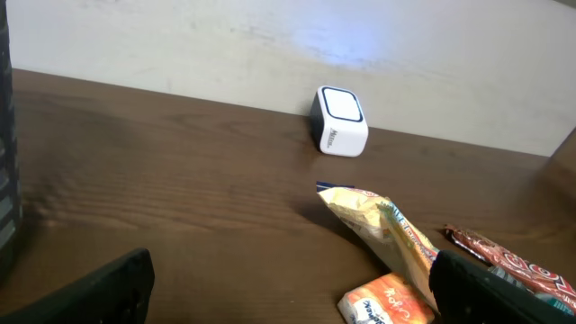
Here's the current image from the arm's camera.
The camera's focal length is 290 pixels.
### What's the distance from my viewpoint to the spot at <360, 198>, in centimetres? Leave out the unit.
30

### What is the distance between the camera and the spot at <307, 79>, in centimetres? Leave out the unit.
60

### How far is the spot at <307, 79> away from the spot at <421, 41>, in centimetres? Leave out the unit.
25

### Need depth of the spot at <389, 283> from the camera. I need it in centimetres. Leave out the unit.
28

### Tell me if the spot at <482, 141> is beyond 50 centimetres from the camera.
yes

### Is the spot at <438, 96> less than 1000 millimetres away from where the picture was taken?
yes

